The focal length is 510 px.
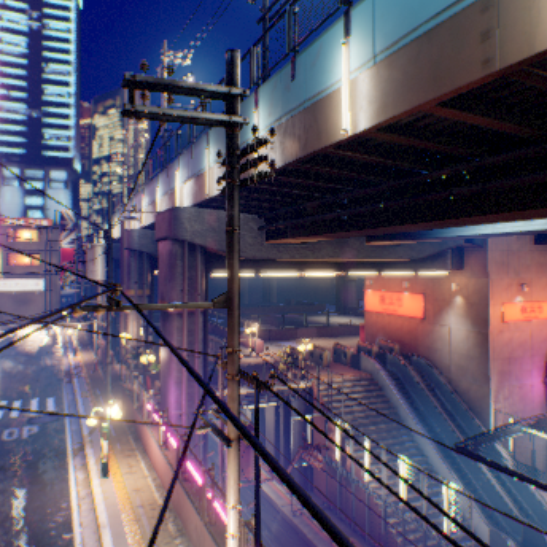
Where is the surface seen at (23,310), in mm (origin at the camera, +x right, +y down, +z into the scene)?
(-30754, 4374, 62667)

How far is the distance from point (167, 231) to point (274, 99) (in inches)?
411

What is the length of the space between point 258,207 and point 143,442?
34.5 ft

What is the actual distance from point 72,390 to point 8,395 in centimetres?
320

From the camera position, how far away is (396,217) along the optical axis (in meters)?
14.3

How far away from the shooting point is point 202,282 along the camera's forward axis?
2271 centimetres

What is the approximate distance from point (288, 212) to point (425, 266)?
1177 cm

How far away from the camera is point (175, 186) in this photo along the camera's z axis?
24657mm

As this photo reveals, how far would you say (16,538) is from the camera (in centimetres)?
1328

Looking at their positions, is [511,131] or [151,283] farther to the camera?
[151,283]

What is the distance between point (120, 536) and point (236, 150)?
1044cm

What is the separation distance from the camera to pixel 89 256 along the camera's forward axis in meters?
22.1

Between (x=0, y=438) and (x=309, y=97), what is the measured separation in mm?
18415

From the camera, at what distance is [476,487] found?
26.0 m

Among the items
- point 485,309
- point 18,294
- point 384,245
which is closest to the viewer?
point 384,245

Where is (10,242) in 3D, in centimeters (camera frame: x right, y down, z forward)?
(-3214, -400, 6192)

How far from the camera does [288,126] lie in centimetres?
1278

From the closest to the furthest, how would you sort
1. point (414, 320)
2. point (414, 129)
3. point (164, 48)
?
point (414, 129), point (164, 48), point (414, 320)

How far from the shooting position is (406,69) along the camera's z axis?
8475 millimetres

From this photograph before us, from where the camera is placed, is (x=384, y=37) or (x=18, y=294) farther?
(x=18, y=294)

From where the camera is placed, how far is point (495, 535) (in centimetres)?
2253

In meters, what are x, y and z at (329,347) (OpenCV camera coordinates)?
(4.52, 5.74, 40.91)

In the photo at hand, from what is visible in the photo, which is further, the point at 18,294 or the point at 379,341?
the point at 18,294
